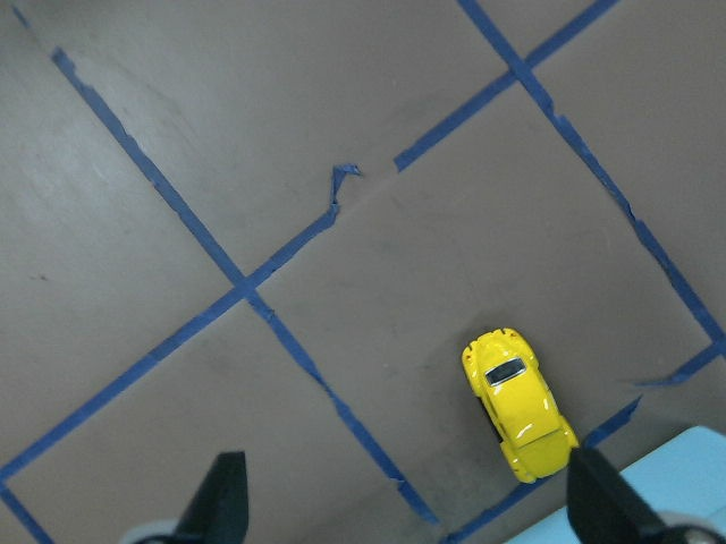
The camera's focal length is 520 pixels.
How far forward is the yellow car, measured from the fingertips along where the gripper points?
About 173 millimetres.
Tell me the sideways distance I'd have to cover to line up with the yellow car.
Right: 99 millimetres.
